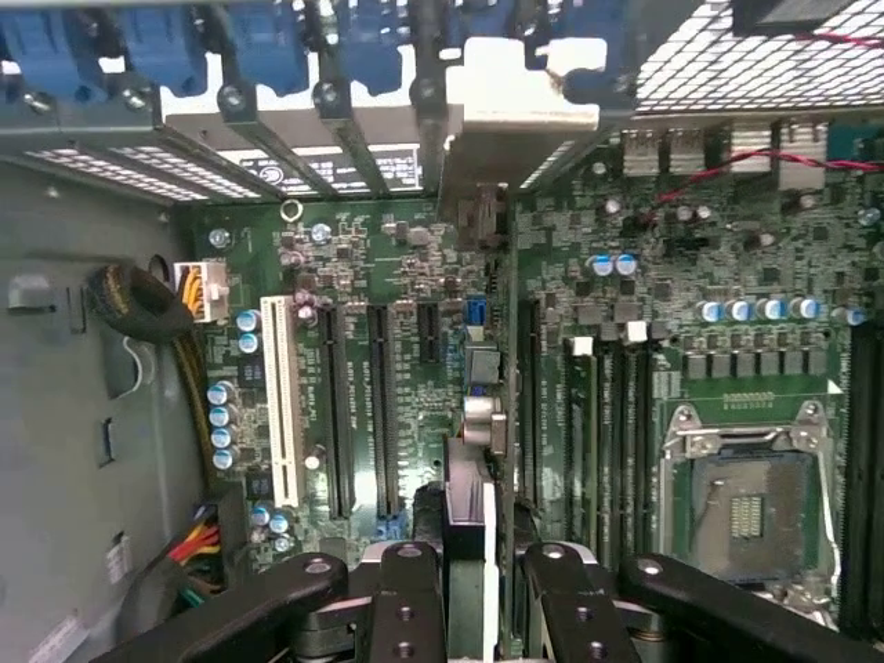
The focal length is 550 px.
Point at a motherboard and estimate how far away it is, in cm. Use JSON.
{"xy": [677, 341], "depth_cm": 22.9}
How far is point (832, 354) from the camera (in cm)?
23.1
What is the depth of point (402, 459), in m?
0.23
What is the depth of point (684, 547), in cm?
23.6
